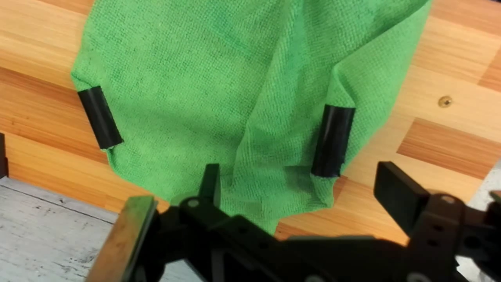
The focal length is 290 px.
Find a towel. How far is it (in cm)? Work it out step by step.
Pixel: (175, 98)
Endpoints: (88, 117), (388, 117)
Span in the image = 388 - 88 = 300 px
Physical span ≈ 21.8 cm
Depth = focal length * physical span / span in the image = 290 * 21.8 / 300 = 21.1 cm
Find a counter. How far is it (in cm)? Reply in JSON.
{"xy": [450, 149], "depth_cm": 20.1}
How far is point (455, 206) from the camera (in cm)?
10.5
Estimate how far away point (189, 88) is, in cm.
21.2
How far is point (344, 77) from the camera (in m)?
0.183
